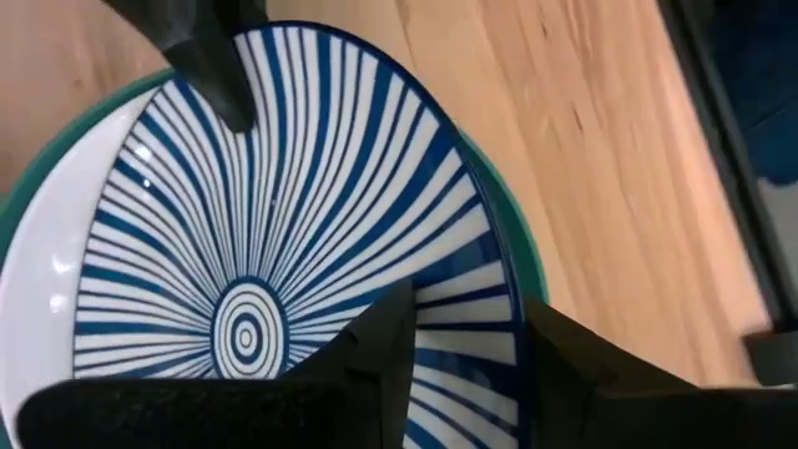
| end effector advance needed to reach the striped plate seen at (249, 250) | 34mm |
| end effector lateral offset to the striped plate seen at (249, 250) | 64mm to the left |
